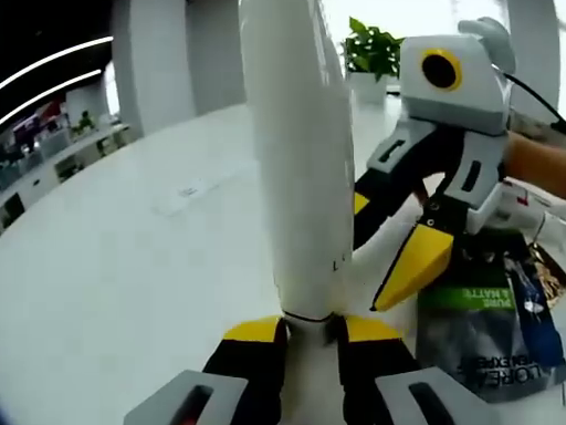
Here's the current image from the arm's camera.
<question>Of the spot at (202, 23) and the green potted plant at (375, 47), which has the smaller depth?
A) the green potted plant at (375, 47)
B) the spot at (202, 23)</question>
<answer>A) the green potted plant at (375, 47)</answer>
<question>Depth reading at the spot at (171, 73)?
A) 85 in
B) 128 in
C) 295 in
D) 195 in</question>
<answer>A) 85 in</answer>
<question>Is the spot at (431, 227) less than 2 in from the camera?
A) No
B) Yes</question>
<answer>A) No</answer>
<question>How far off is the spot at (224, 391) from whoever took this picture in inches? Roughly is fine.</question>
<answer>2 in</answer>
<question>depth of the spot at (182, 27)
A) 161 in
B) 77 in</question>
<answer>B) 77 in</answer>
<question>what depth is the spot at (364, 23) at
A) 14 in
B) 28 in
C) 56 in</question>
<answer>B) 28 in</answer>
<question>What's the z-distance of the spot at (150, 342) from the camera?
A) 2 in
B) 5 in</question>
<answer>B) 5 in</answer>
